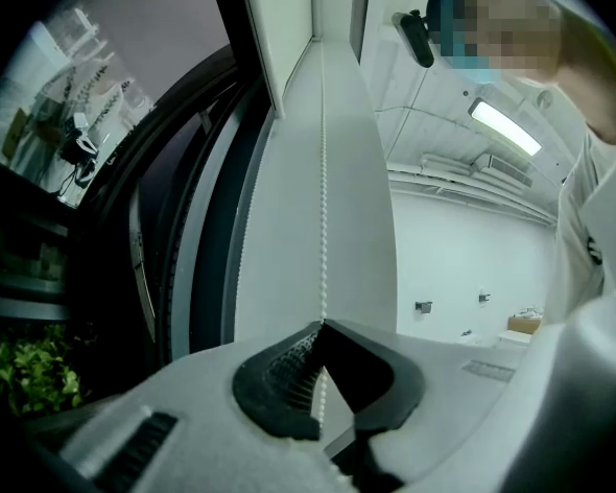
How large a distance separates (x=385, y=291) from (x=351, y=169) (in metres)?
0.205

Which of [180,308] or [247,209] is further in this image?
[247,209]

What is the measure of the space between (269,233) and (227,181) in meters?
0.106

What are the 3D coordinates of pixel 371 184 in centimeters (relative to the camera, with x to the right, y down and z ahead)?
(10.5, -10.4, 24.1)

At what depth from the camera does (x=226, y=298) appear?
183mm

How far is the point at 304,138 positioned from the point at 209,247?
0.835 feet

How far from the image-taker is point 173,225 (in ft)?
0.531

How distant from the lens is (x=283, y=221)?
232mm

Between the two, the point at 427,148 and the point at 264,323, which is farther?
the point at 427,148

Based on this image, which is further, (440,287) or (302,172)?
(440,287)

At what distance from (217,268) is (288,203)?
0.139 metres

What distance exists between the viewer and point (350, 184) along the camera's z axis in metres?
0.242

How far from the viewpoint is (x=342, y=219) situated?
0.228m

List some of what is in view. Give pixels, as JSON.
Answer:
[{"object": "bead chain", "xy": [323, 190]}]

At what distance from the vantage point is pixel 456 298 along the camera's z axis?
4.827ft

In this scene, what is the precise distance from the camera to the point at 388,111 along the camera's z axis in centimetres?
114.2

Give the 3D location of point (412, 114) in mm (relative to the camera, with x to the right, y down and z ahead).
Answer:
(1017, -1313, 1094)

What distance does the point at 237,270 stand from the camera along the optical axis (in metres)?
0.207
